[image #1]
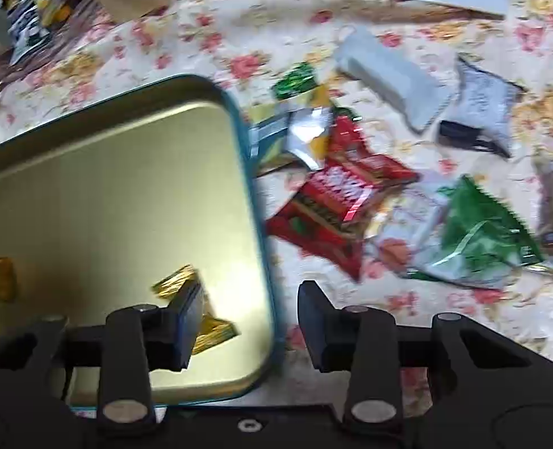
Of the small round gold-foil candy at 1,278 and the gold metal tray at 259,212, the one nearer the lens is the gold metal tray.
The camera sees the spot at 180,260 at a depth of twenty-seven centimetres.
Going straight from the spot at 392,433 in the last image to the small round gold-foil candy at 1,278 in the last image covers thirty-three centimetres.
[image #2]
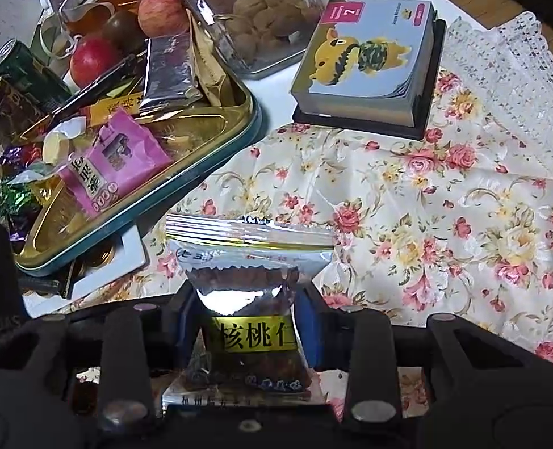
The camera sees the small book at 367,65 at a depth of thirty-five centimetres.
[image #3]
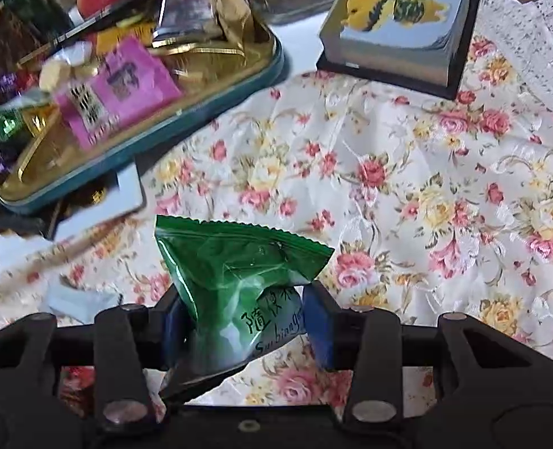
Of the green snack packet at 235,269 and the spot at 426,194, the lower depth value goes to the green snack packet at 235,269.
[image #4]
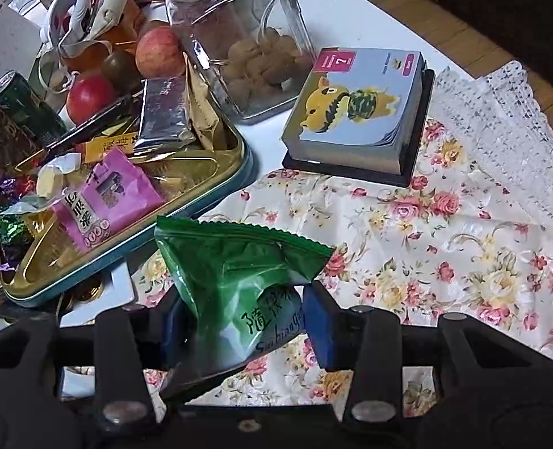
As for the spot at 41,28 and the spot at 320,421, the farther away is the spot at 41,28.
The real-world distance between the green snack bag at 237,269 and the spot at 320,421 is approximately seven centimetres.
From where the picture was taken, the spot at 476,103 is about thirty-six centimetres away.
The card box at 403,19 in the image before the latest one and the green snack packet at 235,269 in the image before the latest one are twenty-eight centimetres apart.
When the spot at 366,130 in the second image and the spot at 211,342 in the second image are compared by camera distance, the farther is the spot at 366,130 in the second image.
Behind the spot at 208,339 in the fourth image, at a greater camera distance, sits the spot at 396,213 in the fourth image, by twenty-three centimetres.
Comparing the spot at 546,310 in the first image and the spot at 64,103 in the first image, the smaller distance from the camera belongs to the spot at 546,310 in the first image.
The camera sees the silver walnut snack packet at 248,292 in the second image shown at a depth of twelve centimetres.
